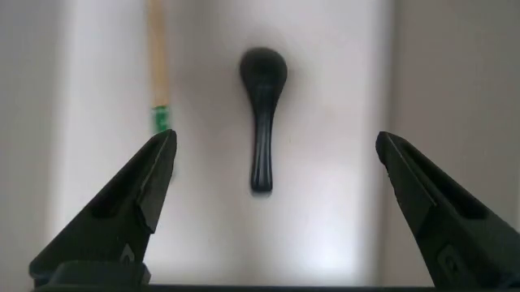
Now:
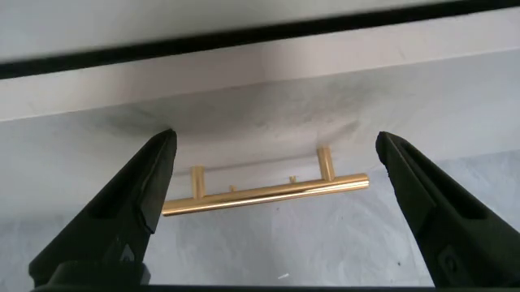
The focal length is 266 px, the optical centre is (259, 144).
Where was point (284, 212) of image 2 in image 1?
hidden
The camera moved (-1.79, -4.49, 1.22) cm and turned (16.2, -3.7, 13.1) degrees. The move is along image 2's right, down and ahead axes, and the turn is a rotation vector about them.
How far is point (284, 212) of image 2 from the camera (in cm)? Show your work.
Match in image 1: hidden, so can't triangulate
Depth ~ 63.2 cm
